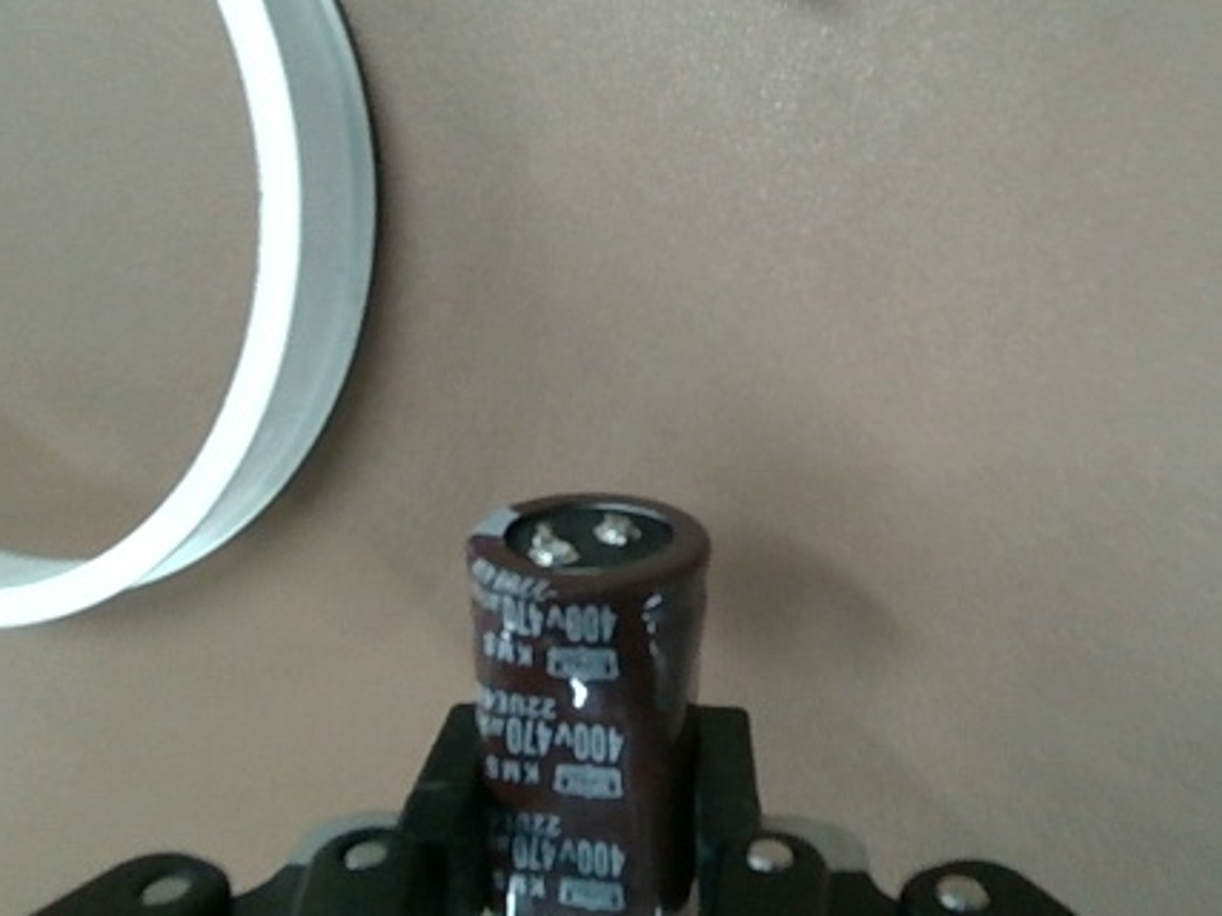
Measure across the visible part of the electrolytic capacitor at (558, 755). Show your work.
Real span ~ 2.5 cm
Opposite edges: (482, 755), (688, 755)
Span in the image = 688 - 482 = 206 px
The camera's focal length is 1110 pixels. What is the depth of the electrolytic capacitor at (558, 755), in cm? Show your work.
Depth = focal length * real span / span in the image = 1110 * 2.5 / 206 = 13.5 cm
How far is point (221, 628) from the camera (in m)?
0.222
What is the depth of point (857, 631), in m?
0.185
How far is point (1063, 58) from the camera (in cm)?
16.6
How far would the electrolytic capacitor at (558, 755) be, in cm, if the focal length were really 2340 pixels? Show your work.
Depth = focal length * real span / span in the image = 2340 * 2.5 / 206 = 28.4 cm
